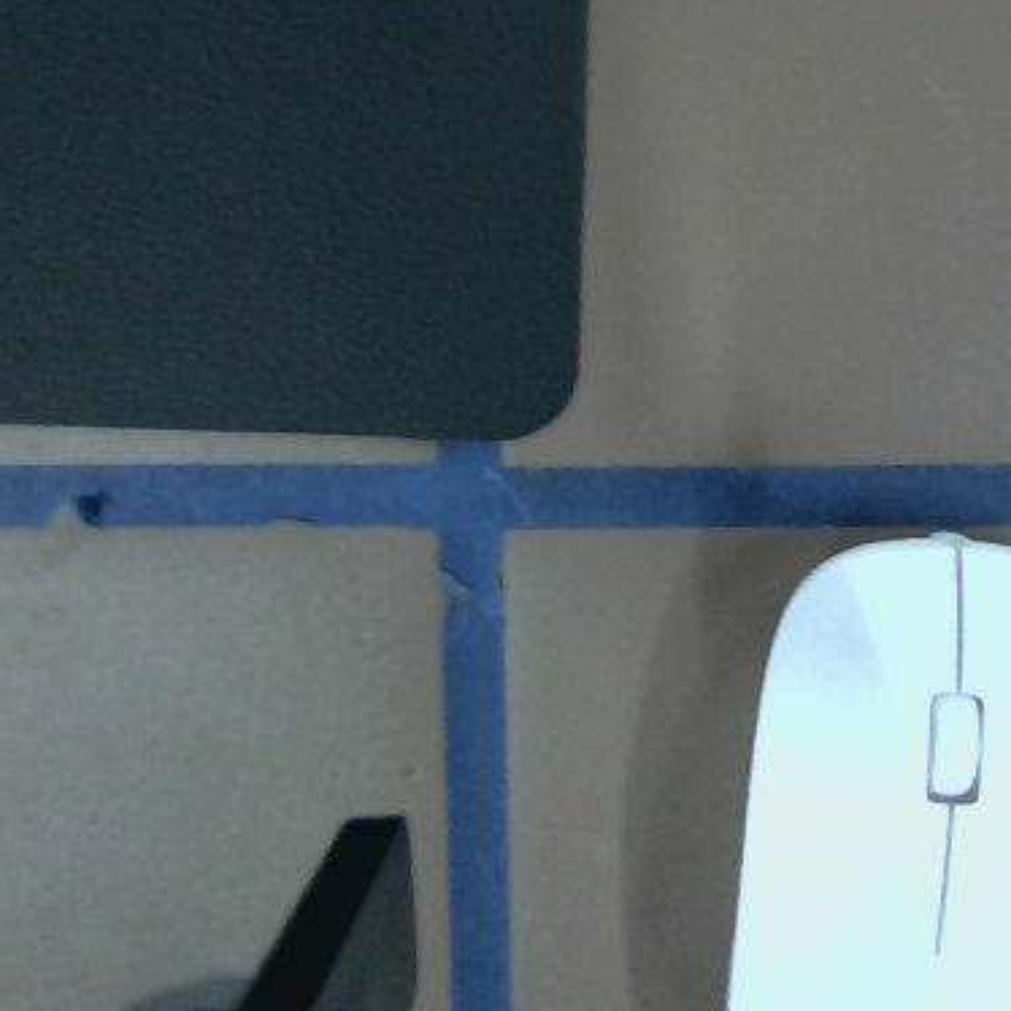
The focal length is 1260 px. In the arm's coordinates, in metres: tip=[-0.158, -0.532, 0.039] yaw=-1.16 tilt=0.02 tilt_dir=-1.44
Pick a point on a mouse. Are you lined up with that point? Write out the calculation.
Mouse: pixel (947, 736)
Spot straight below the gripper: (771, 765)
Offset right in the picture ≈ 0.026 m
Offset up in the picture ≈ 0.004 m
Picture right, in the arm's axes = (cos(yaw), sin(yaw)) = (cos(-1.16), sin(-1.16)) = (0.399, -0.917)
Picture up, in the arm's axes = (-sin(yaw), cos(yaw)) = (0.917, 0.399)
Move = offset right * picture right + offset up * picture up = 0.026 * (0.399, -0.917) + 0.004 * (0.917, 0.399) = (0.014, -0.022) m
Goal = tip + move = (-0.158, -0.532) + (0.014, -0.022) = (-0.144, -0.554) m
Distance to move = sqrt(0.014^2 + (-0.022)^2) = 0.026 m
Lined up (within 0.02 m)? 0.026 >= 0.02, so no
